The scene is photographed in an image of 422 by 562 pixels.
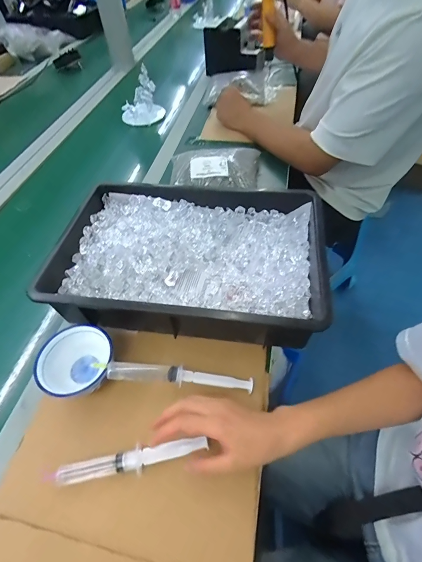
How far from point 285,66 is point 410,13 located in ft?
2.55

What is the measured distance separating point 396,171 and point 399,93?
27.5 cm

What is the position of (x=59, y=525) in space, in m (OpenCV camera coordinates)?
(-0.165, 0.268, 0.334)

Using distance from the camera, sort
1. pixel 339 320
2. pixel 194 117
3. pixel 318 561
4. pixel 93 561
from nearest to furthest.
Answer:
pixel 93 561 → pixel 318 561 → pixel 194 117 → pixel 339 320

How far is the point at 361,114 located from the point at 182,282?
0.49 meters

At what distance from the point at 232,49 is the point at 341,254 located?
3.125ft

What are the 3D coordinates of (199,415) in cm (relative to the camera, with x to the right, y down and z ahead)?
(-1.3, 14.6, 33.1)

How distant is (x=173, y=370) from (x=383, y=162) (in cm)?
66.0

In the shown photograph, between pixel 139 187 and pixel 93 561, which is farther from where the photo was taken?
pixel 139 187

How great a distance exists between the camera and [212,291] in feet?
1.68

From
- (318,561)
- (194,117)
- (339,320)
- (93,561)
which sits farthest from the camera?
(339,320)

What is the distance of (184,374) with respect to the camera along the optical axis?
1.305 ft

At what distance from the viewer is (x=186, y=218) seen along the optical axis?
0.56 metres

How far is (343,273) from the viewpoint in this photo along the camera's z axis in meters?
1.46

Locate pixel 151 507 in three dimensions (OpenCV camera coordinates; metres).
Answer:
(-0.066, 0.253, 0.340)

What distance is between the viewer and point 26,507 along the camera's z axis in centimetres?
34.3

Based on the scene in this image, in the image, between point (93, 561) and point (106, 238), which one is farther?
point (106, 238)

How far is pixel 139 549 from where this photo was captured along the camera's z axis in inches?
12.56

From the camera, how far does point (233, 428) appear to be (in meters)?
0.32

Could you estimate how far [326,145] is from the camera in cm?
67.0

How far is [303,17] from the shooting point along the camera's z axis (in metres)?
1.89

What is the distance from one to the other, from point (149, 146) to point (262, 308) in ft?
2.78

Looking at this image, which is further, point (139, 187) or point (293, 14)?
point (293, 14)
